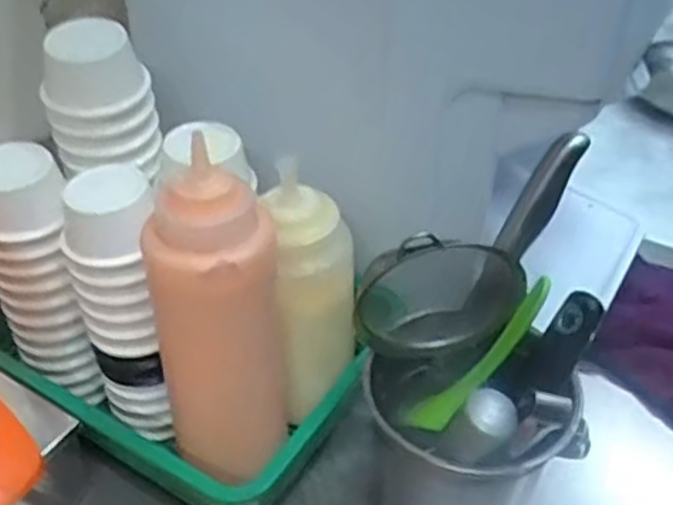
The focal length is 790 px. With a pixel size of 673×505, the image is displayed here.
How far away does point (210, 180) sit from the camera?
43.8 centimetres

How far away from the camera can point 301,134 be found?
2.039 ft

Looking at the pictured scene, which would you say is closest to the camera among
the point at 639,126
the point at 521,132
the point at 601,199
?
the point at 521,132

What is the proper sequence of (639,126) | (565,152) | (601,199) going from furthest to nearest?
(639,126)
(601,199)
(565,152)

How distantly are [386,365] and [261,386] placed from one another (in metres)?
0.088

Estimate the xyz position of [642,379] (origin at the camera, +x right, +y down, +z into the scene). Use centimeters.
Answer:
(24.6, 10.2, 64.5)

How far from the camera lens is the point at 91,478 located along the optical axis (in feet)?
1.941

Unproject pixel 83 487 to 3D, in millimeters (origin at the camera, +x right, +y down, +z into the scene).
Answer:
(-189, 175, 590)

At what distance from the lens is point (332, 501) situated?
589mm

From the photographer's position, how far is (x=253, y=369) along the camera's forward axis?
0.515m

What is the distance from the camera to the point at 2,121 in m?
0.651

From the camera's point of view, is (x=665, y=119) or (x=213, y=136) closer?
(x=213, y=136)

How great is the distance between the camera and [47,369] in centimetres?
62.5

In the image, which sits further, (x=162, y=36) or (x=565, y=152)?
(x=162, y=36)

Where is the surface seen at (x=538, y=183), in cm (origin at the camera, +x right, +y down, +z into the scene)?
(12.7, -4.3, 50.1)

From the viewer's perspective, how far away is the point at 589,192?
80.8 cm

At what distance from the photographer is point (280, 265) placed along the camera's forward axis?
515mm

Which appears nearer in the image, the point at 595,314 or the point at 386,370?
the point at 595,314

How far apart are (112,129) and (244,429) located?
0.226 m

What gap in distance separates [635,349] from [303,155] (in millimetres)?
317

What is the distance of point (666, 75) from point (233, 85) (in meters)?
0.723

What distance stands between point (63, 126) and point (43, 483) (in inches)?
10.28

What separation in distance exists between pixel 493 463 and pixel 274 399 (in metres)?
0.162
